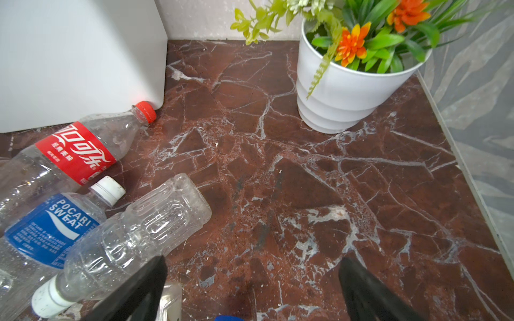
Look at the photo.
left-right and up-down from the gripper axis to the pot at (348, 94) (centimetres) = 10.4 to the right, 6.2 up
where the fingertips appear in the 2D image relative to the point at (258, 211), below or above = below
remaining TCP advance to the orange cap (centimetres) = 20.9
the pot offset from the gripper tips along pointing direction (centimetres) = 13.4
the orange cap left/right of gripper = left
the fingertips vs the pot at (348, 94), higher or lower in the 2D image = lower
